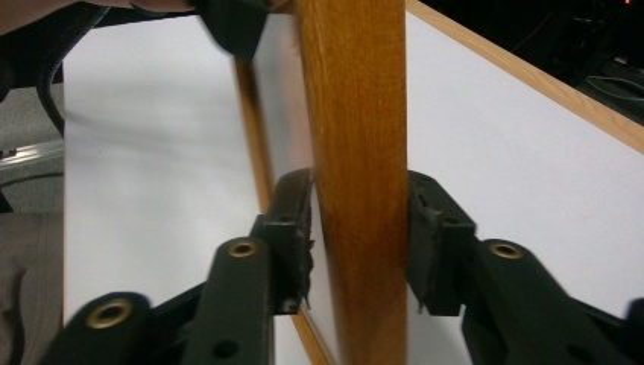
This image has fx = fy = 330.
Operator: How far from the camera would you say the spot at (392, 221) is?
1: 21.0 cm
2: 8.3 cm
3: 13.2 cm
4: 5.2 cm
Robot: 2
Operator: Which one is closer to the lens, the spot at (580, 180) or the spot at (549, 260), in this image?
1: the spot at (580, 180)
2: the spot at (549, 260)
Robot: 2
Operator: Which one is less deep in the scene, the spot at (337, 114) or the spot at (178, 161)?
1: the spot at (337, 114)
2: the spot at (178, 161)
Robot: 1
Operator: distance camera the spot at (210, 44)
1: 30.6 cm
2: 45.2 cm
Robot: 2
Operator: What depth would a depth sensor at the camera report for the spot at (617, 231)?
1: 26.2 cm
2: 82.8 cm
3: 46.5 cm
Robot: 1
